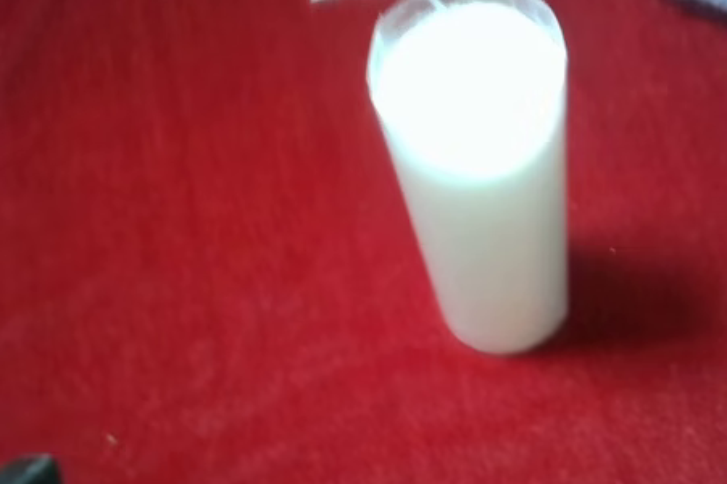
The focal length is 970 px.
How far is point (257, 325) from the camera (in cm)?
38.6
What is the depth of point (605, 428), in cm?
35.2
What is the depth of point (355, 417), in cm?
36.7
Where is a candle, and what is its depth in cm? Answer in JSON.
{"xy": [468, 70], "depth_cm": 23.9}
